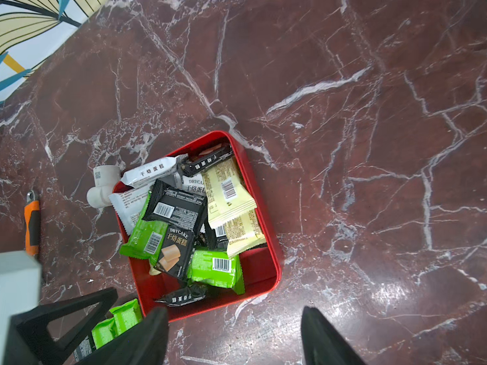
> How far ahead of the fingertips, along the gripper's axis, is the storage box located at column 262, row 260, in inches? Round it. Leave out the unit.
7
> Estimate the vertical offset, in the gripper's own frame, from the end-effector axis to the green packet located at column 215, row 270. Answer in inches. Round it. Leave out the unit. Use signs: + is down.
5
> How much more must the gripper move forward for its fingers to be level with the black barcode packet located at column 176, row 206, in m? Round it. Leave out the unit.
0.18
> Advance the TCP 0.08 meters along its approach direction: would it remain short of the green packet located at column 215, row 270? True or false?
true
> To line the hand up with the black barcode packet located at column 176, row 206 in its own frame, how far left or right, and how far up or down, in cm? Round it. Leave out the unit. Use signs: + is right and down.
(-8, 6)
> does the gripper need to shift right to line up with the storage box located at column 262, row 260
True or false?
true
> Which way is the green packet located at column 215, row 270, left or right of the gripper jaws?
left
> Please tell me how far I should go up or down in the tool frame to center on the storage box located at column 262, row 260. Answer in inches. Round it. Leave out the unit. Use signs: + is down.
5
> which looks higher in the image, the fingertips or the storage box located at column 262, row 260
the storage box located at column 262, row 260
